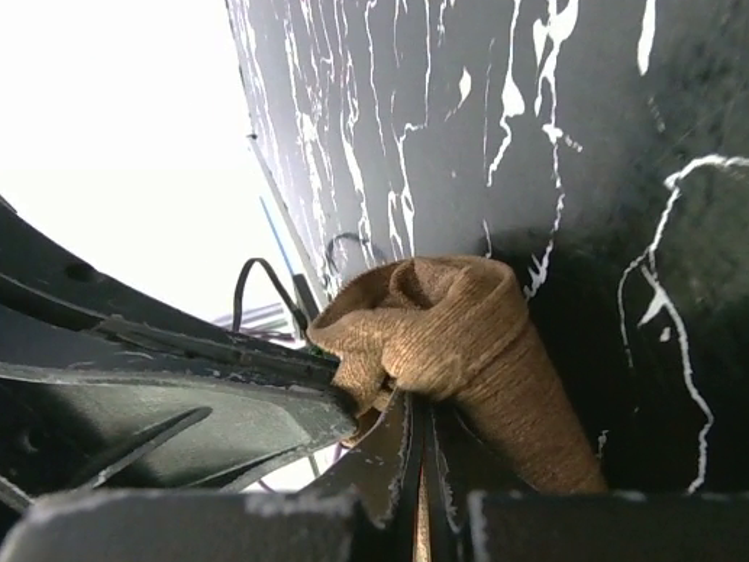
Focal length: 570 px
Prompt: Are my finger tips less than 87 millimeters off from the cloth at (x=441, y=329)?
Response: Yep

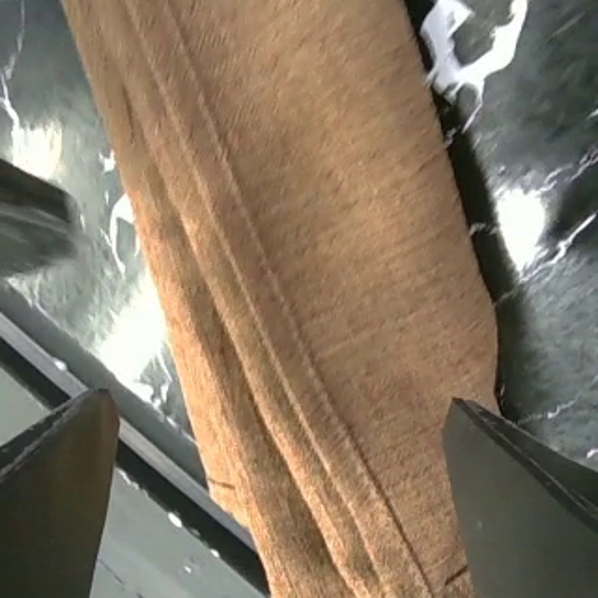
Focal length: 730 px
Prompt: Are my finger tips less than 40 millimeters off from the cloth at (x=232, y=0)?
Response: Nope

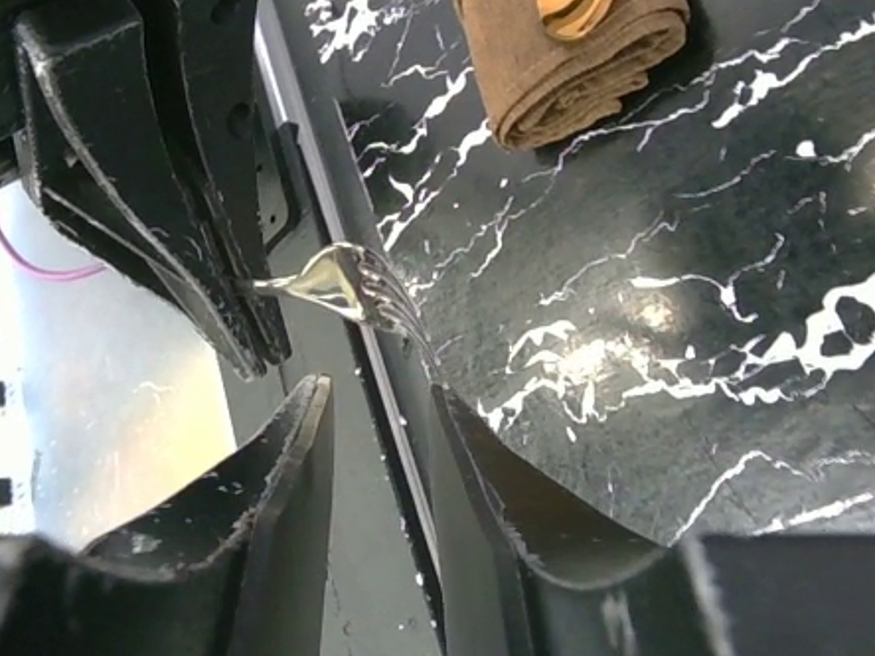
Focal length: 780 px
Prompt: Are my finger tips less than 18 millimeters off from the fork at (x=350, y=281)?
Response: Nope

